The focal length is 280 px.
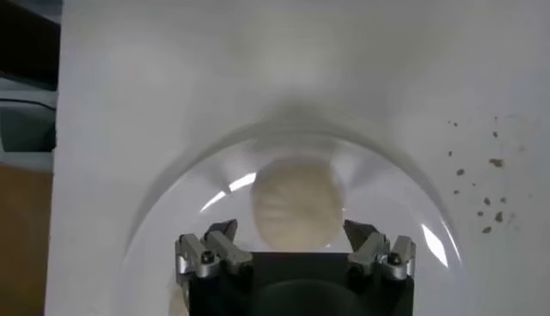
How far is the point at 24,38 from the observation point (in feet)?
2.14

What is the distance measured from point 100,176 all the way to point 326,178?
0.22m

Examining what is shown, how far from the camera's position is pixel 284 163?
267 mm

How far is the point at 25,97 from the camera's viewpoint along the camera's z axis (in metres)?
0.73

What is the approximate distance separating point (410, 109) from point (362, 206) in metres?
0.11

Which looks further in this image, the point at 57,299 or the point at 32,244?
the point at 32,244

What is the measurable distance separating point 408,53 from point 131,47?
0.935ft

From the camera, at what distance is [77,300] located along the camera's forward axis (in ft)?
0.86

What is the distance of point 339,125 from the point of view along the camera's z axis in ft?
0.93

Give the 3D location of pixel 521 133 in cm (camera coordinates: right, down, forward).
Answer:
(25.5, -2.7, 29.2)

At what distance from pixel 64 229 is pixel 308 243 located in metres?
0.23

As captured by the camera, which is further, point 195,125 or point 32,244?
point 32,244

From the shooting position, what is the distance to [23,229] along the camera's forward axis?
958mm

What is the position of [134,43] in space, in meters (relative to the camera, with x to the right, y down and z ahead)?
(-0.146, -0.117, 0.283)

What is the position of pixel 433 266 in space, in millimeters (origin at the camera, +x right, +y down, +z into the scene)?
(151, 105, 272)

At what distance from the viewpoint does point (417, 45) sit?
0.29 meters

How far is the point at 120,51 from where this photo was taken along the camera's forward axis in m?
0.28

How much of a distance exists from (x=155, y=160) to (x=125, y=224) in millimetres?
67

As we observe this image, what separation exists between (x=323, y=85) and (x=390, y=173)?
10.9cm

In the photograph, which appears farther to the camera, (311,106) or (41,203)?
(41,203)

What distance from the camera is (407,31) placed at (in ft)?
0.96
